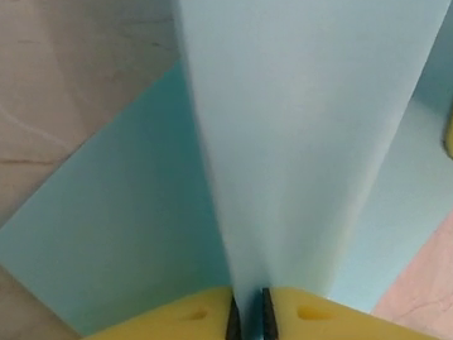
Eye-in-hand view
### Looking at the gripper, is the paper at (331, 47) off to its left or its right?
right

### camera image wise should i go up or down to be aiming at the paper at (331, 47)
up

